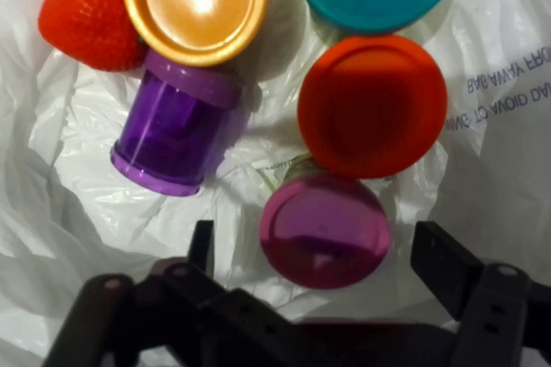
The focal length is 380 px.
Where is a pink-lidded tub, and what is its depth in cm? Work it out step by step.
Location: (324, 235)
Edge pixels: (263, 213), (387, 251)
Size in pixels = sqrt((387 - 263)^2 + (251 - 213)^2) = 130 px
Real size: about 5.3 cm
Depth = focal length * real size / size in pixels = 380 * 5.3 / 130 = 15.5 cm
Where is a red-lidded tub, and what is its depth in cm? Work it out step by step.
Location: (372, 106)
Edge pixels: (297, 111), (447, 102)
Size in pixels = sqrt((447 - 297)^2 + (111 - 102)^2) = 150 px
Real size: about 5.3 cm
Depth = focal length * real size / size in pixels = 380 * 5.3 / 150 = 13.4 cm
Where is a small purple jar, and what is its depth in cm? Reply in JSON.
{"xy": [173, 133], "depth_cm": 16.6}
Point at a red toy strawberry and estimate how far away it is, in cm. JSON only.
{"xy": [91, 32], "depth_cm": 15.4}
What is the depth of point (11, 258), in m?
0.182
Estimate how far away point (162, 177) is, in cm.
17.1
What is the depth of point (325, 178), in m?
0.154
